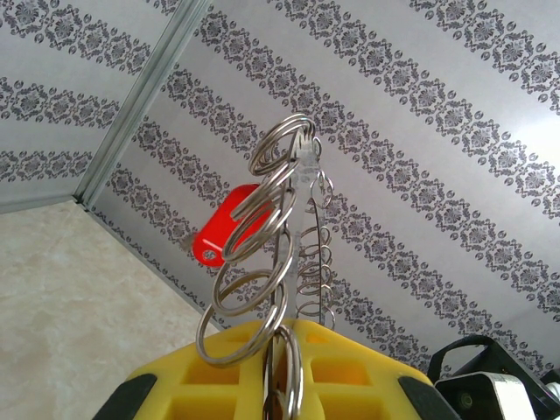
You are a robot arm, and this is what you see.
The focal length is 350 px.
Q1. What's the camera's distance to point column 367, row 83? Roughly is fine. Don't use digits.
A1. sixty-four centimetres

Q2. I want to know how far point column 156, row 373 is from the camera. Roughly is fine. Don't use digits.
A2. six centimetres

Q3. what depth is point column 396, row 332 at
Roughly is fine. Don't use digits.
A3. seventy-one centimetres

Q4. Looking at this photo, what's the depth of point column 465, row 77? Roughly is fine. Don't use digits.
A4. sixty centimetres

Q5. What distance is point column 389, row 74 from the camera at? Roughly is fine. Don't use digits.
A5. sixty-three centimetres

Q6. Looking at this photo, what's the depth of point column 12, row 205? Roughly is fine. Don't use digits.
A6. sixty-four centimetres

